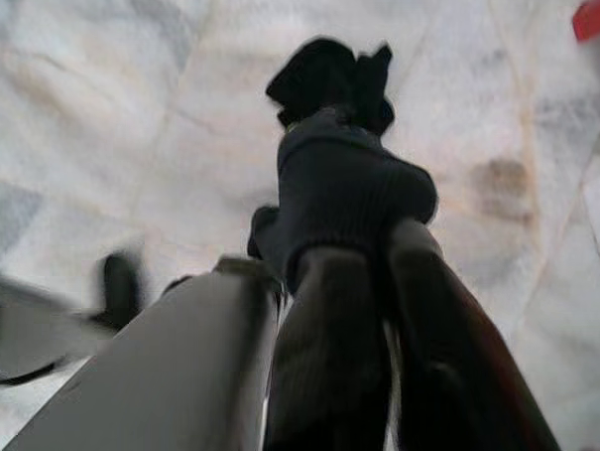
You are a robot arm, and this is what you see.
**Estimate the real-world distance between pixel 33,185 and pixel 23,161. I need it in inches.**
1.5 in

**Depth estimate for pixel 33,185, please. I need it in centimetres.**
62.3 cm

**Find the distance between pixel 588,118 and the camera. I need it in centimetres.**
61.3 cm

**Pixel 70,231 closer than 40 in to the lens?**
yep

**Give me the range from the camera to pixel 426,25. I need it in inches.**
23.4 in

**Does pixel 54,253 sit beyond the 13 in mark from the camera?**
yep

